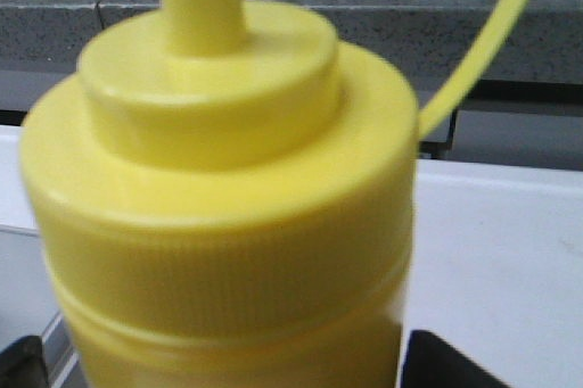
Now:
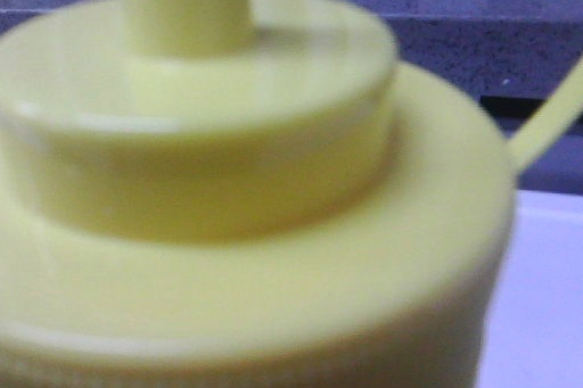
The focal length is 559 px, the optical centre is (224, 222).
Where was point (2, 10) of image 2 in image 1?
[21, 7]
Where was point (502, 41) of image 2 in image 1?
[473, 29]
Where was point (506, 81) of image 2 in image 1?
hidden
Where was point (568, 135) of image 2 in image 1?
[536, 115]
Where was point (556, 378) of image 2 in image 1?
[516, 322]
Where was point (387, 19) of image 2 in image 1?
[370, 11]
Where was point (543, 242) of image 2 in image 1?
[512, 210]
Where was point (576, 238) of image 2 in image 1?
[542, 206]
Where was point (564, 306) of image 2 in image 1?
[527, 263]
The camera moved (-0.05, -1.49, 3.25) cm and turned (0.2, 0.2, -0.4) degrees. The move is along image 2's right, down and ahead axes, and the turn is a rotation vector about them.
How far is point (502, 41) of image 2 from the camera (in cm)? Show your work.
Same point in image 1: (473, 29)
Lens distortion: small
Without the rotation = (473, 29) rotated by (-0.2, -0.2, 0.4) degrees = (472, 33)
Shift in x = 472 - 502 = -30 px
Pixels from centre = 472 - 224 = 248 px
Depth = (focal length * move right - pixels from centre * move ahead) / shift = (559 * (-0.05) - 248 * 3.25) / (-30) = (-27.95 - 806) / (-30) = -833.95 / (-30) = 27.8 cm
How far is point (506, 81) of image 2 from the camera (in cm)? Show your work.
Same point in image 1: hidden, so can't triangulate
Depth ~ 28.3 cm
